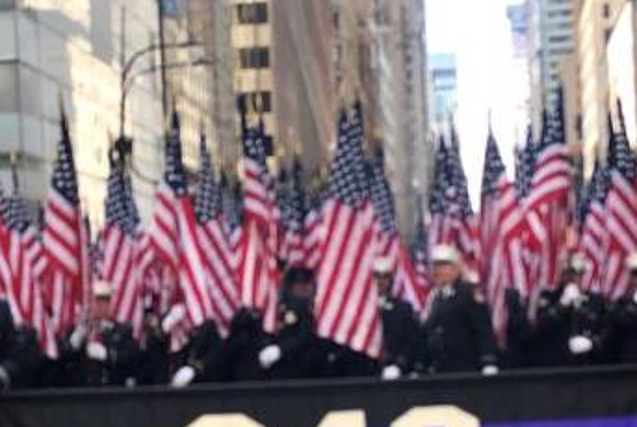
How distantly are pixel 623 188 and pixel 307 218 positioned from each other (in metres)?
4.09

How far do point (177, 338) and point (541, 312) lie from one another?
159 inches

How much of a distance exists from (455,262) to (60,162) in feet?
15.7

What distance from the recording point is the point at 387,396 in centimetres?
887

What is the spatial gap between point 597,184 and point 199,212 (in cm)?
633

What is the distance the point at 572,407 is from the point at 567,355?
1207 cm

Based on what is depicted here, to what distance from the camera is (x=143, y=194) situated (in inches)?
2697

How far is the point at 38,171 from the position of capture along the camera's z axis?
176 ft

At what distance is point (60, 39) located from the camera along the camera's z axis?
56484 mm

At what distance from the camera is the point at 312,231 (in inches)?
894

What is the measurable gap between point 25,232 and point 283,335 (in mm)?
4366

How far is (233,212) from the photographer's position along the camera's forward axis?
2748cm

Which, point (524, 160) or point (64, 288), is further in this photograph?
point (524, 160)

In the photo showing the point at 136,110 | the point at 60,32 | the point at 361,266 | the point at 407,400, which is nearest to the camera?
the point at 407,400

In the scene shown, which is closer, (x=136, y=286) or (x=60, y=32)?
(x=136, y=286)

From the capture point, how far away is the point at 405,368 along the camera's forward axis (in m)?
19.1

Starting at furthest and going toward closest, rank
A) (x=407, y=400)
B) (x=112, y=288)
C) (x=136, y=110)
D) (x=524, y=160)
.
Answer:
1. (x=136, y=110)
2. (x=524, y=160)
3. (x=112, y=288)
4. (x=407, y=400)

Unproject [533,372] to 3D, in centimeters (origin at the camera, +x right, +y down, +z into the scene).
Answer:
(100, 74, 898)

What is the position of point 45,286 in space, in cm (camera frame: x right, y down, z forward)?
(-287, 77, 2017)

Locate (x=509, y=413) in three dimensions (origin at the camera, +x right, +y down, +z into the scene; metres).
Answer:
(0.88, 0.92, 8.86)

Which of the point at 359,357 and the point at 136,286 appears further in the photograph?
the point at 136,286

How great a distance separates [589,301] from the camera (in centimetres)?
2050

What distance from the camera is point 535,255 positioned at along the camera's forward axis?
22995 mm
